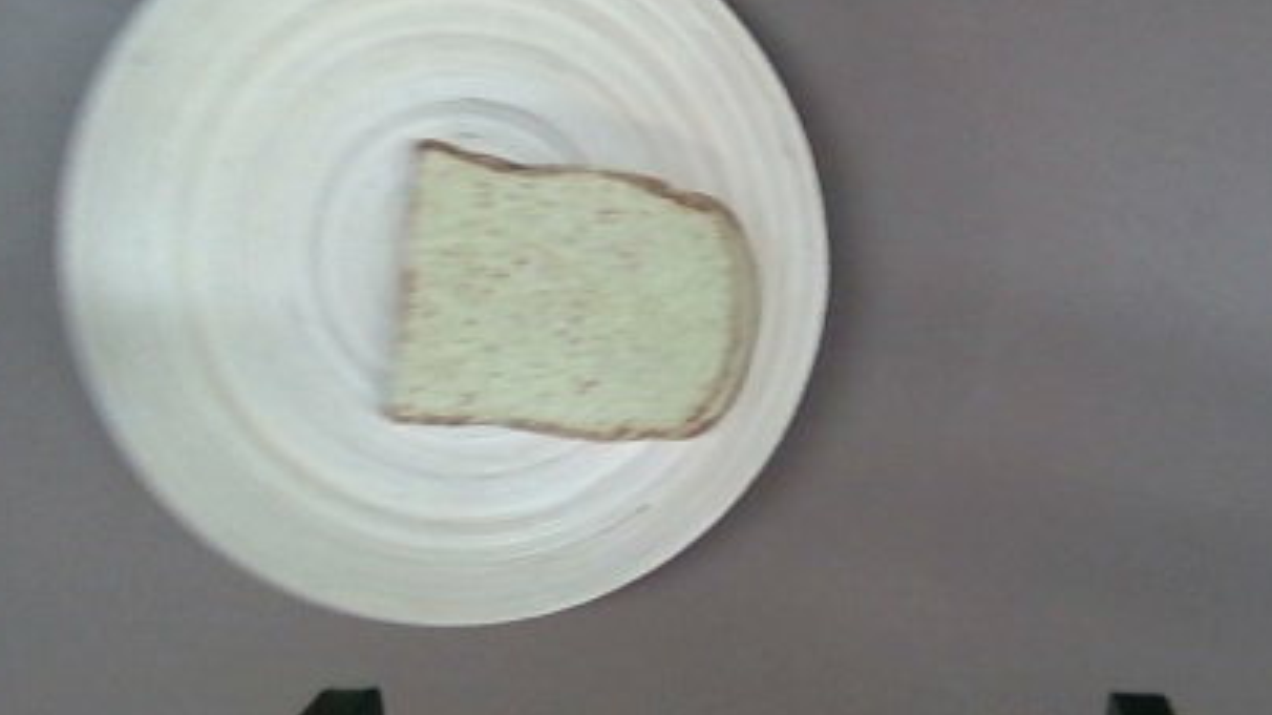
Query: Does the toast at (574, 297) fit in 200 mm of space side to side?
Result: yes
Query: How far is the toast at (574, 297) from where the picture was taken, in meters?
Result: 0.499 m or so.
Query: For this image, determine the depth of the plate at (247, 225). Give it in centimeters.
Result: 50.5 cm from the camera.
